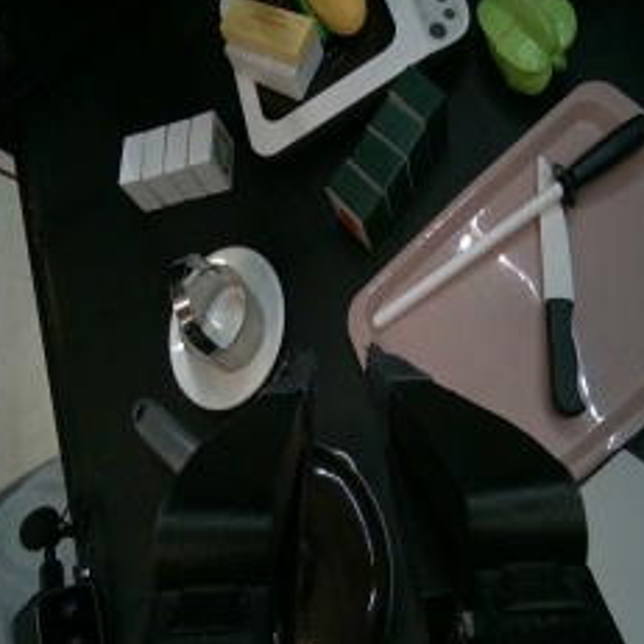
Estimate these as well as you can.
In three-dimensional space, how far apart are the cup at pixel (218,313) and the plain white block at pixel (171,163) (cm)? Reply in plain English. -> Straight-line distance, the cup at pixel (218,313) to the plain white block at pixel (171,163): 10.6 cm.
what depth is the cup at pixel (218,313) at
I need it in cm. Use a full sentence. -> The distance from the camera to the cup at pixel (218,313) comes out to 36.2 cm.
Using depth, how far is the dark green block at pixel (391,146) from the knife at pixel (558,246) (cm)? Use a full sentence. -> Measured in 3D, the distance from the dark green block at pixel (391,146) to the knife at pixel (558,246) is 12.2 cm.
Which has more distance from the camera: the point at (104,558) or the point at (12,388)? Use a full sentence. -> Between the point at (12,388) and the point at (104,558), the more distant from the lens is the point at (12,388).
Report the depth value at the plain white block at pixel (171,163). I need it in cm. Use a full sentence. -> Along the camera's viewing axis, the plain white block at pixel (171,163) is 37.1 cm out.
